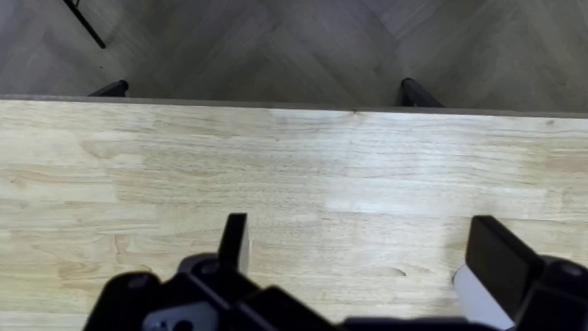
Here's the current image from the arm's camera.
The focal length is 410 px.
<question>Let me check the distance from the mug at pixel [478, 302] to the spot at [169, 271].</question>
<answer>~42.7 cm</answer>
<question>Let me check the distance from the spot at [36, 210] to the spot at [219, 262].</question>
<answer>~56.1 cm</answer>
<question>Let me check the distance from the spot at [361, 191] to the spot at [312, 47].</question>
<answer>~70.2 cm</answer>
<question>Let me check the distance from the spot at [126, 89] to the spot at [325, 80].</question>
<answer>~57.4 cm</answer>
